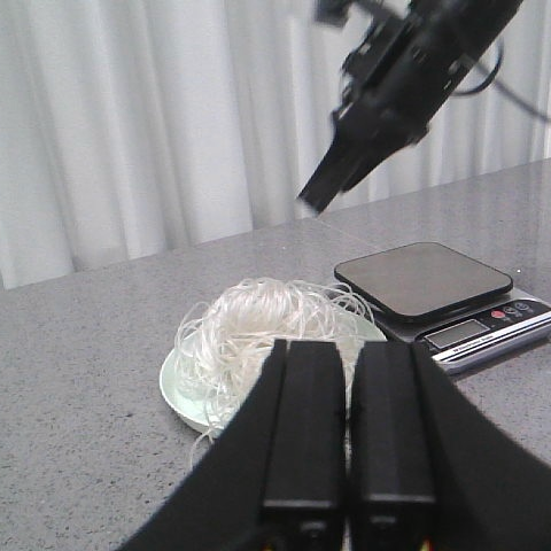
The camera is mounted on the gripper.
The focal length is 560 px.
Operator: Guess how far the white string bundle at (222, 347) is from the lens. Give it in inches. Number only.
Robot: 16.4
